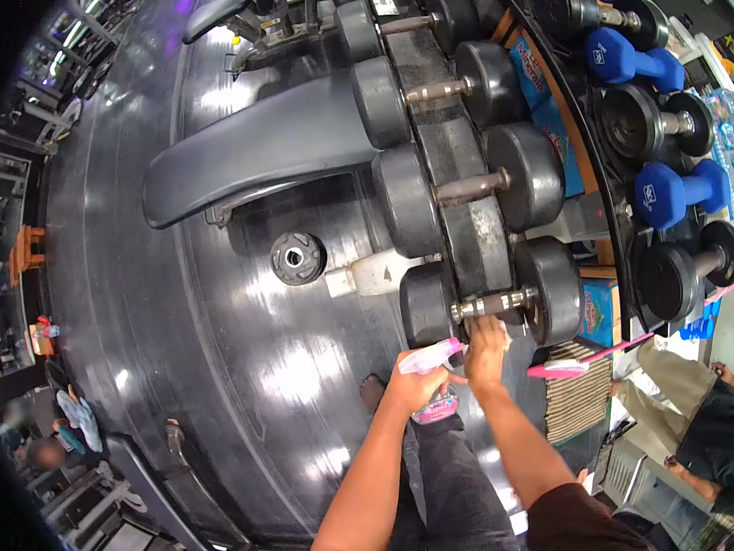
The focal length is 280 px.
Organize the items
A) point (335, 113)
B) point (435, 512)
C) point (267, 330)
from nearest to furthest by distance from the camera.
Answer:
point (435, 512), point (335, 113), point (267, 330)

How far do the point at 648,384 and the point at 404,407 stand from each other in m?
2.182

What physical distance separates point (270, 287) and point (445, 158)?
869mm

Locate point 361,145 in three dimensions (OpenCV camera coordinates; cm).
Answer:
(-2.1, -31.1, 62.9)

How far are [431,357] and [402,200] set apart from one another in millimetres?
218

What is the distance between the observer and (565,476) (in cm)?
24.8

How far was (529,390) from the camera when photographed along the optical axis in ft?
3.557

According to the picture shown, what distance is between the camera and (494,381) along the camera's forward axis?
44.7cm

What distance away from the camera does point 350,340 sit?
111.0 cm

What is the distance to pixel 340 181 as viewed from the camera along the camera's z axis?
1.065 m

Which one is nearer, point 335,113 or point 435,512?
point 435,512

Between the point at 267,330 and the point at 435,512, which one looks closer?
the point at 435,512

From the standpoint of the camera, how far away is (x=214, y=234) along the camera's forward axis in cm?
112.3

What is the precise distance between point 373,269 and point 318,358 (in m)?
0.616

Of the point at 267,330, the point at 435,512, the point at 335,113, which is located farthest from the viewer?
the point at 267,330

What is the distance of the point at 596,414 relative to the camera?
3.606ft

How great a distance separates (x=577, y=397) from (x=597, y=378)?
16.9 cm

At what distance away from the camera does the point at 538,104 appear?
37.17 inches

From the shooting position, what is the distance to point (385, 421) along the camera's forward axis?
0.353 metres

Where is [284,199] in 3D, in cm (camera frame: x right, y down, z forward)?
(-33.9, -30.5, 109.1)

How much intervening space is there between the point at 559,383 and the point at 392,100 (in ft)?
4.618

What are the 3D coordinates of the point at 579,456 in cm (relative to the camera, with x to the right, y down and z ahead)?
(133.1, 120.4, 116.5)
